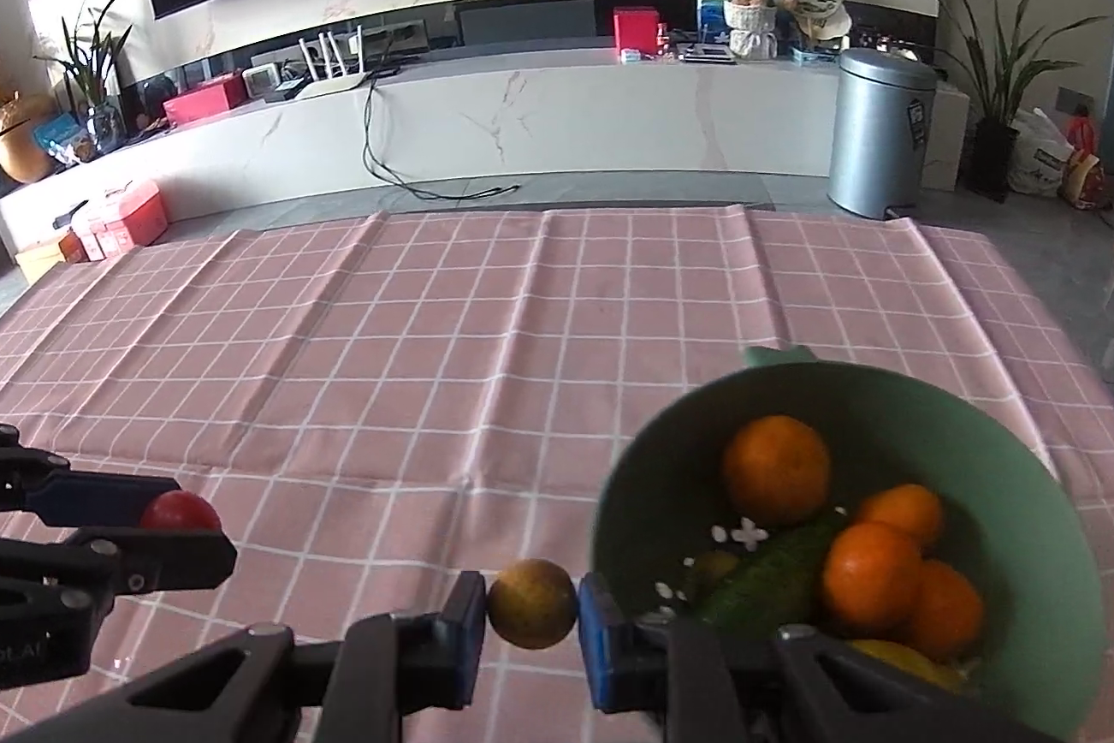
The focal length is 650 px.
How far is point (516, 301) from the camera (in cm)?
46.8
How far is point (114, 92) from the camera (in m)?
1.72
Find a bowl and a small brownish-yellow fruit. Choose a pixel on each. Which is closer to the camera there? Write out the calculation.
Bowl: at (892, 428), depth ~ 26.1 cm
Small brownish-yellow fruit: at (531, 602), depth ~ 12.9 cm
Depths: 12.9 < 26.1
Answer: small brownish-yellow fruit
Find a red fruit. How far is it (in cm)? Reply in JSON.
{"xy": [180, 509], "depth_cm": 17.6}
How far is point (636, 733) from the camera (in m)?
0.24
